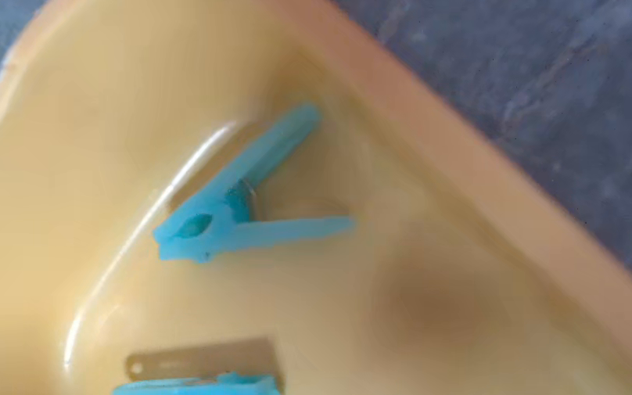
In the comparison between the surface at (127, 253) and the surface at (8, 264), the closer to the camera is the surface at (8, 264).
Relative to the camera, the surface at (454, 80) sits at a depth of fourteen centimetres.
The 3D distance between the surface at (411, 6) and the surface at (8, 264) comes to twelve centimetres.
